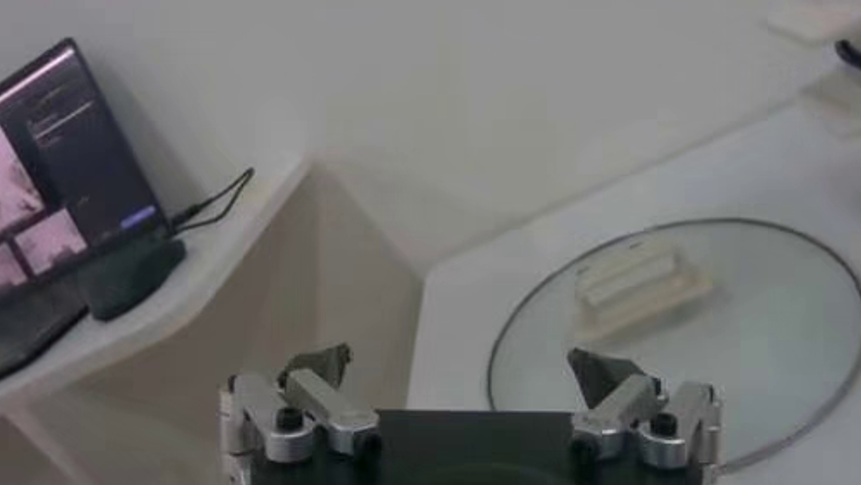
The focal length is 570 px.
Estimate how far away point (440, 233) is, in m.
0.732
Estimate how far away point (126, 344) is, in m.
0.421
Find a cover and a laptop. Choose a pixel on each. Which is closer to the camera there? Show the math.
Cover: at (684, 325), depth ≈ 42.9 cm
Laptop: at (23, 183), depth ≈ 71.1 cm
Depths: 42.9 < 71.1
Closer: cover
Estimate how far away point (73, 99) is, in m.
0.670
